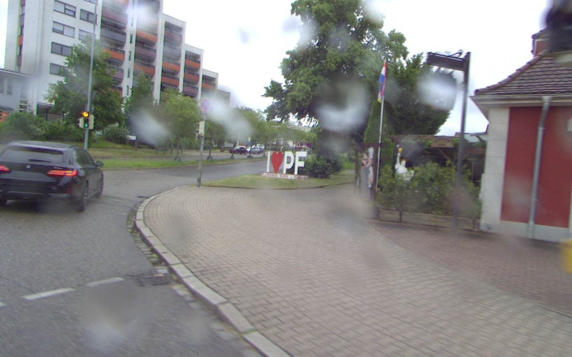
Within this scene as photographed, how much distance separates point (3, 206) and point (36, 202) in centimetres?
178

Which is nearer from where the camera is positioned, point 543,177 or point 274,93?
point 543,177

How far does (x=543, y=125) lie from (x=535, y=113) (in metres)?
0.39

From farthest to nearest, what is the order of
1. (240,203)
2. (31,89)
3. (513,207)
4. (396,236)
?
(31,89), (240,203), (513,207), (396,236)

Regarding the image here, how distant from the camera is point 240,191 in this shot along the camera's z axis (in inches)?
700

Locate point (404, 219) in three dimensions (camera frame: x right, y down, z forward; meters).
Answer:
(3.14, 1.04, 10.39)

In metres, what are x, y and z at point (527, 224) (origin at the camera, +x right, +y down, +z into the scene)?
(5.81, 1.06, 9.26)

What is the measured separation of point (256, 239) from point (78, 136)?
45.5m

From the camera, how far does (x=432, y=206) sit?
1019cm

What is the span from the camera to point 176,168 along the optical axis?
33206mm

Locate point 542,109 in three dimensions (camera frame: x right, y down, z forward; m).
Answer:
(6.10, -1.59, 9.19)

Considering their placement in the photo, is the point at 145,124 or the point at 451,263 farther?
the point at 145,124

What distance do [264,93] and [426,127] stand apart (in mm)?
16285

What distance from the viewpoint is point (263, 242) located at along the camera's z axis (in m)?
7.48

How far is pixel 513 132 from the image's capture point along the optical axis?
9514 mm

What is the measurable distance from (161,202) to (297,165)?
13.5 meters

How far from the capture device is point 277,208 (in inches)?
499

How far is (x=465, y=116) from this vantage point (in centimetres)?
954

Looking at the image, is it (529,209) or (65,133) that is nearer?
(529,209)

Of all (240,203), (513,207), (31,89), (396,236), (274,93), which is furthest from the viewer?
(31,89)

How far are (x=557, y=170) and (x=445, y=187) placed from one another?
2.50 m

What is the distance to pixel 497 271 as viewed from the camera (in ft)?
20.3

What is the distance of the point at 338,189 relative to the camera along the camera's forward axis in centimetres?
2068
